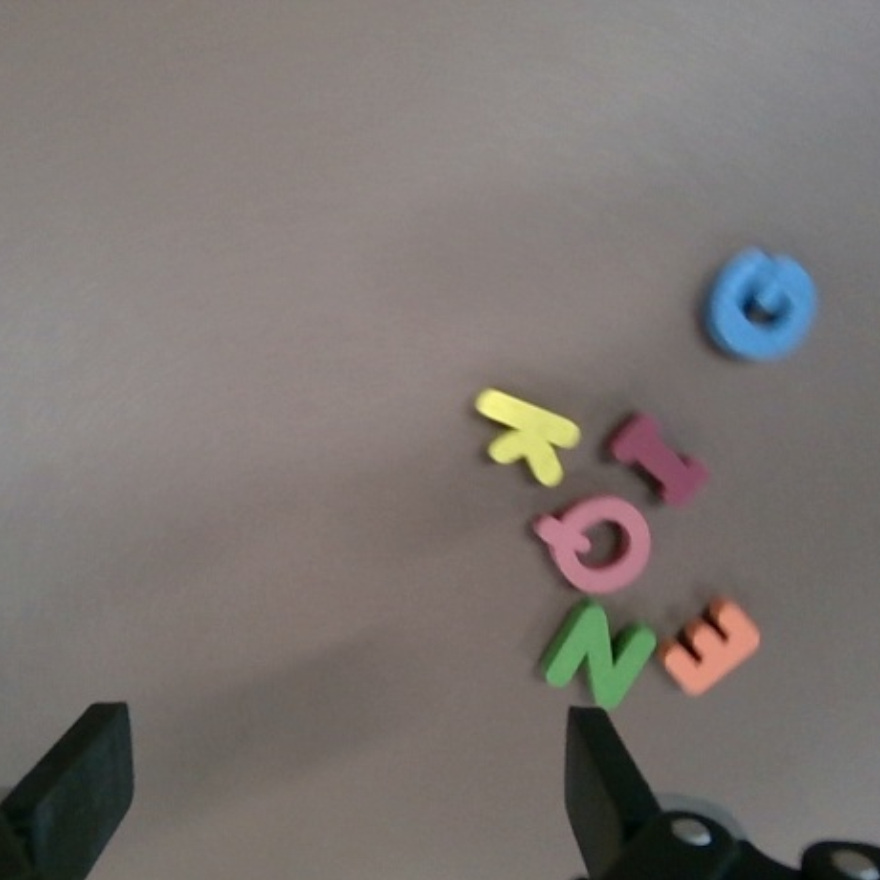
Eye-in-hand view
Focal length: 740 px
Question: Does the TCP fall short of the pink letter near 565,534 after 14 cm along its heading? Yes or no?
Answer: No

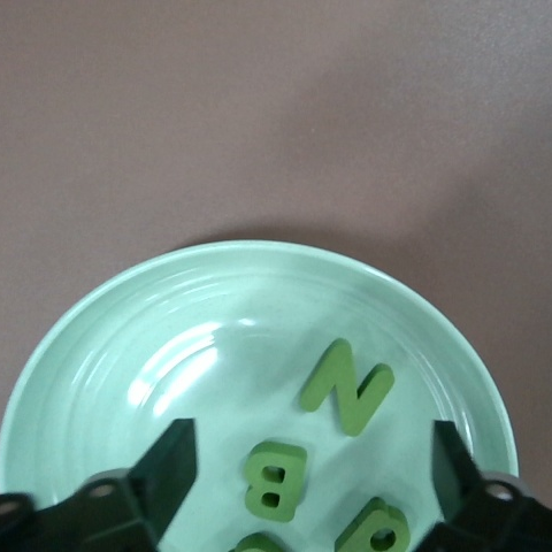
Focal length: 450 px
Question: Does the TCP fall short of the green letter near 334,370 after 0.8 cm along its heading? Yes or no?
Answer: Yes

